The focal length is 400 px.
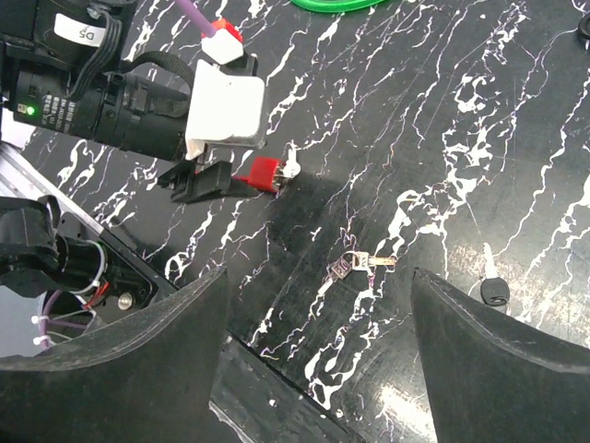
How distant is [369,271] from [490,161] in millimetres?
152

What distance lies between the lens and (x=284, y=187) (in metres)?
0.438

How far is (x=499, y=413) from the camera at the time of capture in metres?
0.072

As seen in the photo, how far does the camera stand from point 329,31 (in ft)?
1.543

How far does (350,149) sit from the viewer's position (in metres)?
0.418

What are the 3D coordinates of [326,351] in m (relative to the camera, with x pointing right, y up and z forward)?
(0.030, -0.121, 0.371)

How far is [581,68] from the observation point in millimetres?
345

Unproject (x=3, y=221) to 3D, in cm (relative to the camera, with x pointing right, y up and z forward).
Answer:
(-26.8, 0.0, 38.6)

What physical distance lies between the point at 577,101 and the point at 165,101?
0.351 m

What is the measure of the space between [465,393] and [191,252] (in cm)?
40.6

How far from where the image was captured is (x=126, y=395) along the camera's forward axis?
0.074 metres

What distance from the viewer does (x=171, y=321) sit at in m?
0.095

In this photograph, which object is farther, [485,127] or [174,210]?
[174,210]

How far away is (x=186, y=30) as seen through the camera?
22.43 inches

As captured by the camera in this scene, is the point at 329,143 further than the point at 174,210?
No

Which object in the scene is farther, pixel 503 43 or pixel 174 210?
pixel 174 210

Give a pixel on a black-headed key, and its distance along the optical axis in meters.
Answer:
(492, 289), 0.323 meters

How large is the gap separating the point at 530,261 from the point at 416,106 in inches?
7.33
